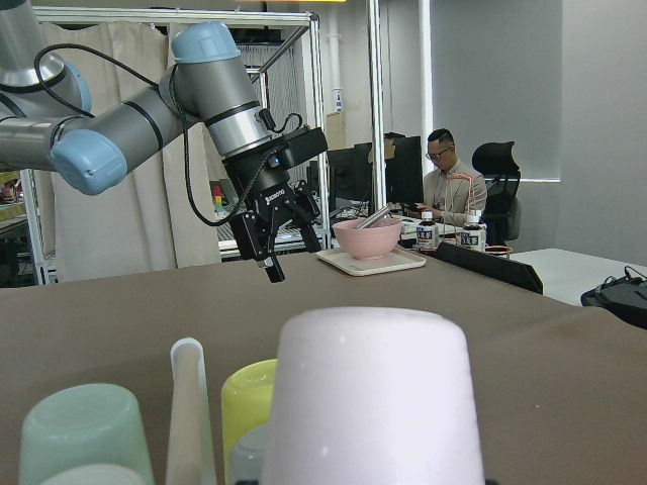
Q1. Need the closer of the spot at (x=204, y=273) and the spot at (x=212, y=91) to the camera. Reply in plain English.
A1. In this photo, of the spot at (x=204, y=273) and the spot at (x=212, y=91), the one closer to the camera is the spot at (x=212, y=91).

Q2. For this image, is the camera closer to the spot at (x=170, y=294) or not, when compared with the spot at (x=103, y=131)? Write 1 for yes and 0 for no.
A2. 0

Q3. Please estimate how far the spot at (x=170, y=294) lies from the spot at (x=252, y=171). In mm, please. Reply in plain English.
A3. Going straight from the spot at (x=170, y=294) to the spot at (x=252, y=171) covers 644 mm.

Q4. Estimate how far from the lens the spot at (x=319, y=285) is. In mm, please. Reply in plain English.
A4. The image puts the spot at (x=319, y=285) at a depth of 1081 mm.

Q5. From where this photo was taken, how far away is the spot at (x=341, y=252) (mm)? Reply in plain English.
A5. From the lens, the spot at (x=341, y=252) is about 1422 mm away.

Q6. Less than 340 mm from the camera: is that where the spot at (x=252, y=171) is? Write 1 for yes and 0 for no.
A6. 0

